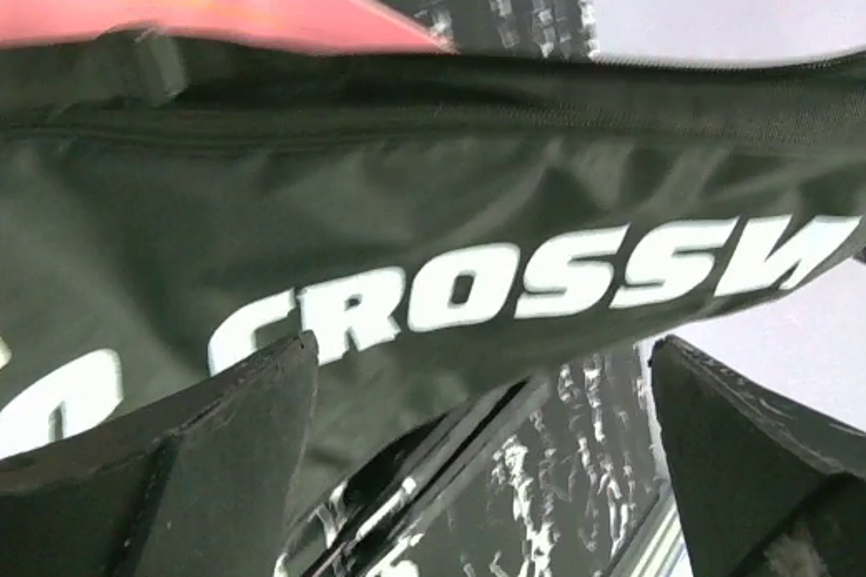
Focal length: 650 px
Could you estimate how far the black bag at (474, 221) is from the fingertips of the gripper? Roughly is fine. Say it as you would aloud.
ten centimetres
